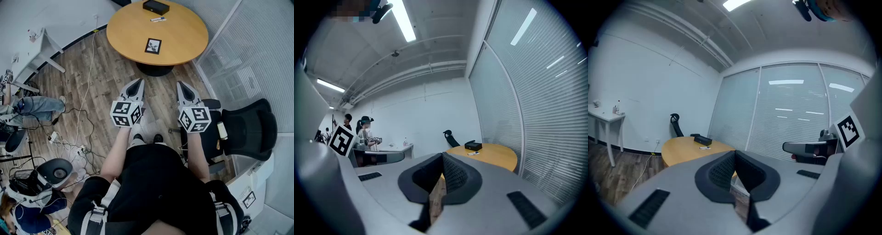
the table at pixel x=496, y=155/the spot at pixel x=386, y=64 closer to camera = the table at pixel x=496, y=155
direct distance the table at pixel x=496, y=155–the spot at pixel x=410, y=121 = 2.29 m
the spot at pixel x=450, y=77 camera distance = 2.27 m
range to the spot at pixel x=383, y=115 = 2.31 m
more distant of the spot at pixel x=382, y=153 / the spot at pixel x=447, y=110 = the spot at pixel x=447, y=110
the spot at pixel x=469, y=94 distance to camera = 2.12 m
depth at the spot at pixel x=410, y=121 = 2.19 m
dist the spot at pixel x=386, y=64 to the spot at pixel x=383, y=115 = 1.90 m
